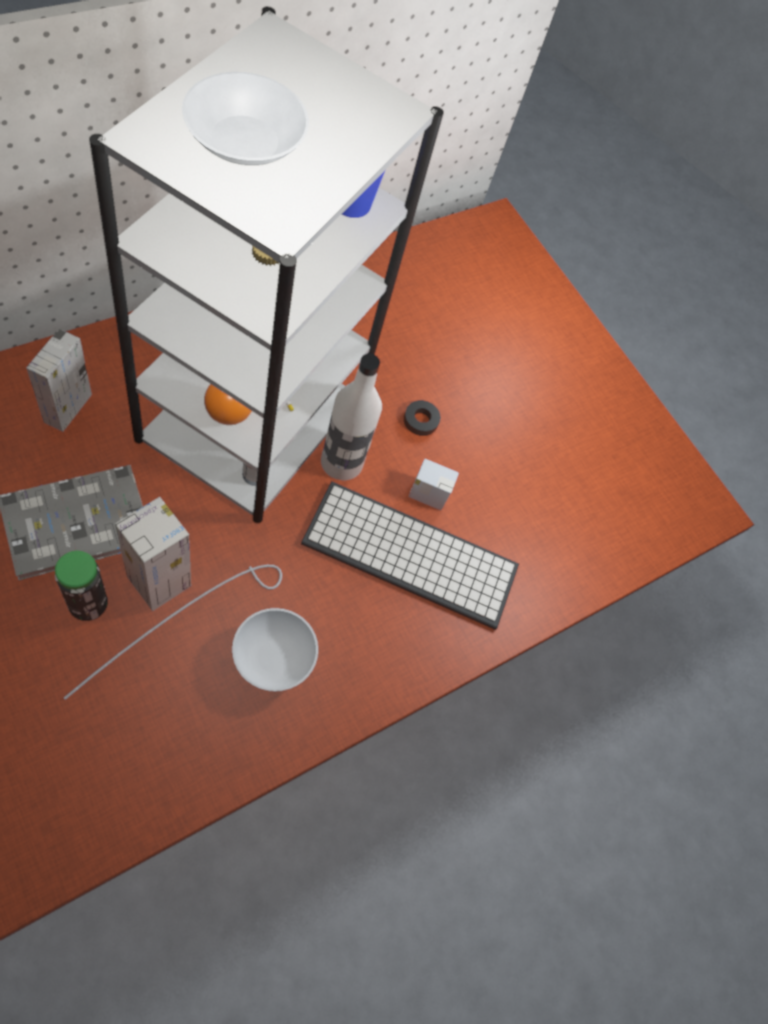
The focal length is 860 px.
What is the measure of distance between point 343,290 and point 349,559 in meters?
0.44

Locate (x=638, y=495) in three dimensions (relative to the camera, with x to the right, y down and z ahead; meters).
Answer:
(0.479, -0.031, 1.611)

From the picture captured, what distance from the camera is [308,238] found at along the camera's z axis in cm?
91.1

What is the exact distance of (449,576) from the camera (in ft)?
4.74

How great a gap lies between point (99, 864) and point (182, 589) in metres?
0.41

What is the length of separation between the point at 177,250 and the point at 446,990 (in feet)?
4.97

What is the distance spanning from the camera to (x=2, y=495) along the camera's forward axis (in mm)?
1362

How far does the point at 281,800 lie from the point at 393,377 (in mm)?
936

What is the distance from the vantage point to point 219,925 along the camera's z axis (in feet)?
5.64

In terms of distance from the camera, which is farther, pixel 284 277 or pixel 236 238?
pixel 236 238

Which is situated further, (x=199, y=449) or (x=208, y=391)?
(x=199, y=449)

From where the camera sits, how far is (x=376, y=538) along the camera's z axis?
1452 mm

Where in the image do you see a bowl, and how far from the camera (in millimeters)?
[275, 649], 1348 millimeters

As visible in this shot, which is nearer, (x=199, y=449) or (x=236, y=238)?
(x=236, y=238)

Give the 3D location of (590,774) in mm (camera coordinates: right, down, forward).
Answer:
(482, 612, 1995)

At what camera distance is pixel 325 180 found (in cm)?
95.3

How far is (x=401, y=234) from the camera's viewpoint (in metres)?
1.21

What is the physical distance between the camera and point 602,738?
2039mm
